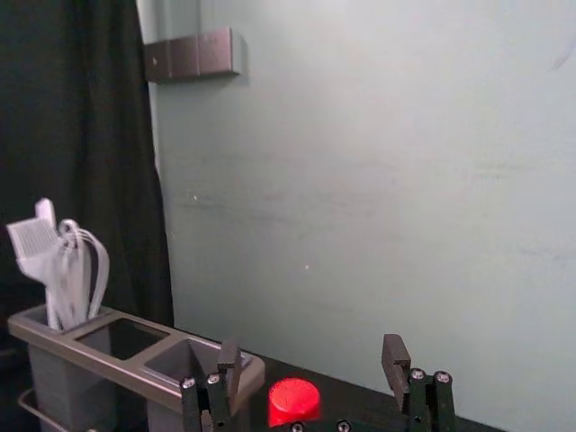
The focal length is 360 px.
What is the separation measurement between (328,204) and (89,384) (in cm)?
54.3

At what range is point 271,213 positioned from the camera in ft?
2.689

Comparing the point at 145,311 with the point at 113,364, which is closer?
the point at 113,364

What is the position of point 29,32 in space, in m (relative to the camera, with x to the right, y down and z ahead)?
(-0.530, -0.379, 0.723)

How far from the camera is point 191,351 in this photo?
10.98 inches

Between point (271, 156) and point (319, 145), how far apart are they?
4.58 inches

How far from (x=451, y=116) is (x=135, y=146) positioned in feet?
2.342

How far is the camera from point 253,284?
87.8 centimetres

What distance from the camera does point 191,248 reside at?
949 millimetres

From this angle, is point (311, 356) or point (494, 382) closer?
point (494, 382)

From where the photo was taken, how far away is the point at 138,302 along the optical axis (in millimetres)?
967

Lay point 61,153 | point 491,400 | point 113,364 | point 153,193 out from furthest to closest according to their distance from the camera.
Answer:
point 153,193
point 61,153
point 491,400
point 113,364

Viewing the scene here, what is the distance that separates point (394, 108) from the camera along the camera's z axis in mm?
656

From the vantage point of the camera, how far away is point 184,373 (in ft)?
0.906

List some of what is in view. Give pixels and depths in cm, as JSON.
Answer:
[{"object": "black curtain", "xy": [81, 135], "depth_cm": 80.6}]

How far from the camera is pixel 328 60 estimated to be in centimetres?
69.4

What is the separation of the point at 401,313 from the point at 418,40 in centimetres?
51.8

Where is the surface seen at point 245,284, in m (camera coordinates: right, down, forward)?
(-0.105, 0.171, 0.889)
